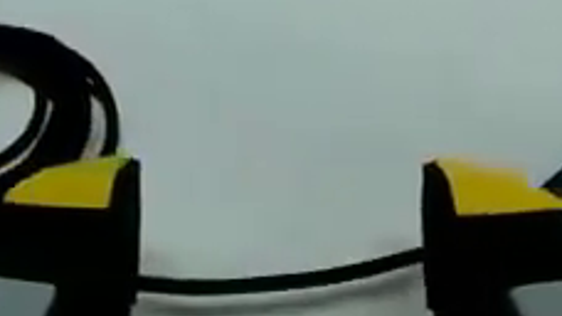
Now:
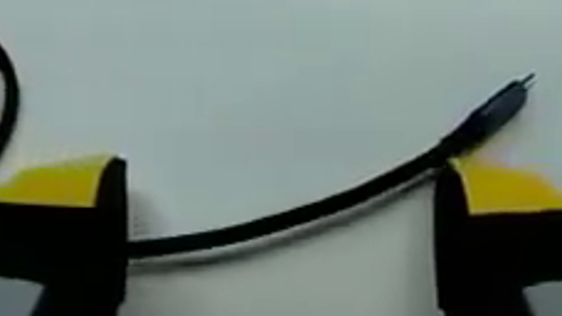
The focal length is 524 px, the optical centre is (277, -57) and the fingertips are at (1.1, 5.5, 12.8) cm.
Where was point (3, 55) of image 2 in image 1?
[102, 83]
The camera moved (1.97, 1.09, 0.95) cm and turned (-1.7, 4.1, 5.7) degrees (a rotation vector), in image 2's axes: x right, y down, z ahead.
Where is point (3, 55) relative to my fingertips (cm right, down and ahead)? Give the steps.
Same point in image 1: (102, 83)
Lens distortion: too large to triangulate
Depth ≈ 16.0 cm
Right of the camera ≈ -9.5 cm
Down from the camera ≈ 3.9 cm
Offset = (right, down, depth) - fingertips = (-9.5, 3.9, 16.0) - (1.1, 5.5, 12.8) = (-10.6, -1.6, 3.2) cm
Would closing now pinch that exact spot? no
